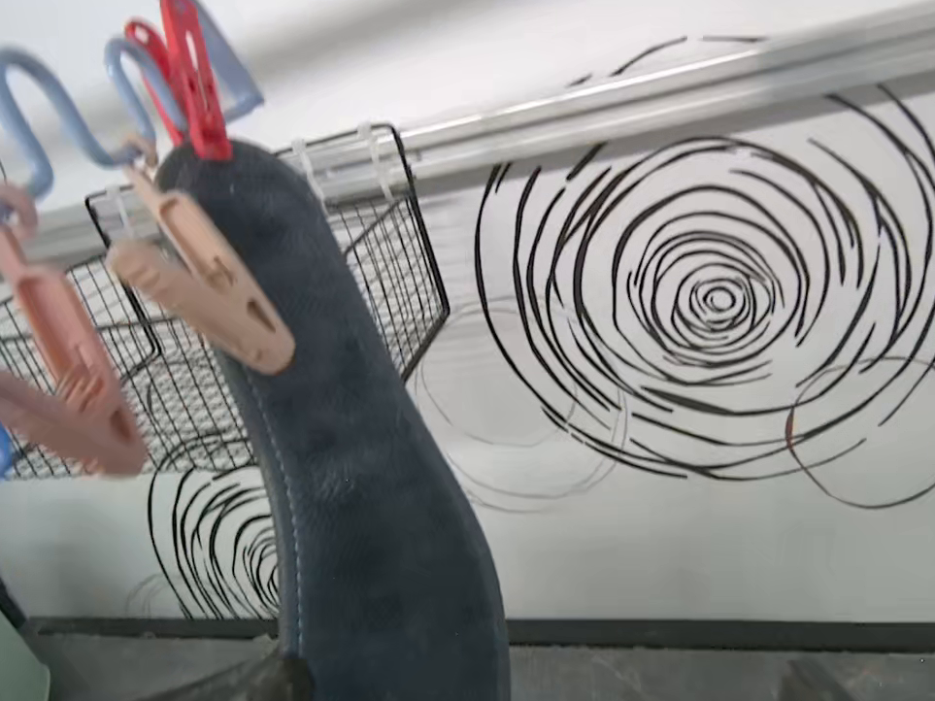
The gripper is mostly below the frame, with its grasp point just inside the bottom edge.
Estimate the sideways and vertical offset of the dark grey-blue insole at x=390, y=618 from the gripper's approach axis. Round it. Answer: left by 5 cm / down by 10 cm
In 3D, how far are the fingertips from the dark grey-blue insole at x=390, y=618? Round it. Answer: about 14 cm
